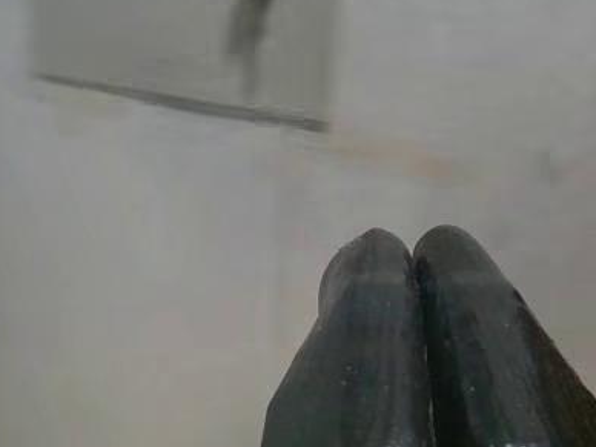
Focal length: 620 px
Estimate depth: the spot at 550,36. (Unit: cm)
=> 44.3 cm, roughly.
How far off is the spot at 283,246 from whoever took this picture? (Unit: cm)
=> The depth is 55.7 cm.
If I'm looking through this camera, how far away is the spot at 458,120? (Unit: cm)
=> About 48.0 cm.
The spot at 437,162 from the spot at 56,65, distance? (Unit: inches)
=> I get 14.1 in.
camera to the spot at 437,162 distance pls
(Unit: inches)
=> Roughly 19.4 in from the viewpoint.
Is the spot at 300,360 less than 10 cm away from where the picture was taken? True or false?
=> True.
